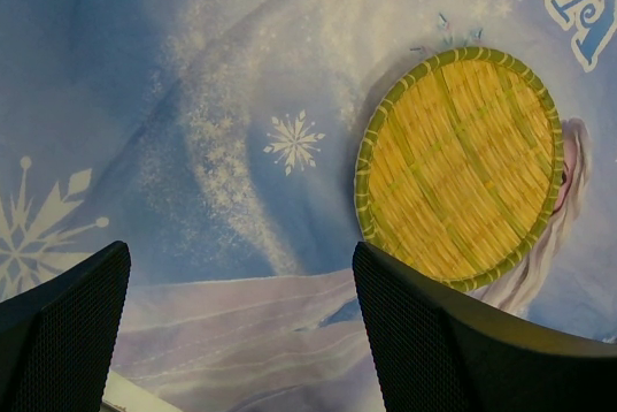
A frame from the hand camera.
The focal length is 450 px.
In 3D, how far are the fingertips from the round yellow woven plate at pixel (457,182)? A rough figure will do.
roughly 244 millimeters
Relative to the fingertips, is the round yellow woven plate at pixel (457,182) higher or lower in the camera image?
higher
